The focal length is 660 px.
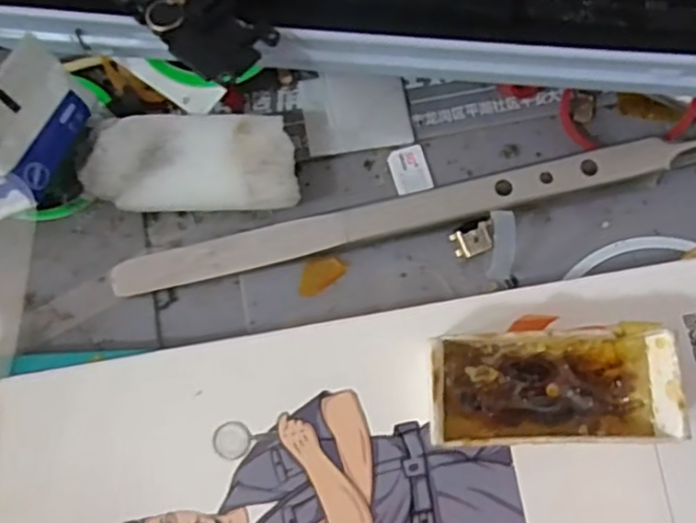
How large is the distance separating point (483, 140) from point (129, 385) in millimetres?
101

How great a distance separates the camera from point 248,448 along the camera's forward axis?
13.8cm

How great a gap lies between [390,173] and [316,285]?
0.111ft

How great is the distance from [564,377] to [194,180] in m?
0.090

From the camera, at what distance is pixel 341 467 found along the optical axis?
13.7cm

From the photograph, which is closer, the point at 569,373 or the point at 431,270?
the point at 569,373

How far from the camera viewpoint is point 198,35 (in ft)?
0.446

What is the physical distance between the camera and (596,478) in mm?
136

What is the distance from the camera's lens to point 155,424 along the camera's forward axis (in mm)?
141

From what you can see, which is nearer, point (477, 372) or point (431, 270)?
point (477, 372)

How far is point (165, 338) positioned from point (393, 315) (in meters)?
0.053

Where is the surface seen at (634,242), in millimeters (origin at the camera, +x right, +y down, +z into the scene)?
(70, -5, 157)

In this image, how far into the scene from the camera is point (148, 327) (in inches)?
6.11

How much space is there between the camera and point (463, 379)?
13.1cm

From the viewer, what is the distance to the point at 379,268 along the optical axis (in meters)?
0.157

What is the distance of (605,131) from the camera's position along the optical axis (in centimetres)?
16.5

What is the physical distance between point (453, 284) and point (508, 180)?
0.027m

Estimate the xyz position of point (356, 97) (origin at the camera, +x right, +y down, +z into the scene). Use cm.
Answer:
(0.2, -3.9, 15.7)

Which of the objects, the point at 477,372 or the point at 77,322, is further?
the point at 77,322

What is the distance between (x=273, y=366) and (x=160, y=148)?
0.180 feet

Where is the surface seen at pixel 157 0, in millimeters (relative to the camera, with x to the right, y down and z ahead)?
(-39, -54, 139)
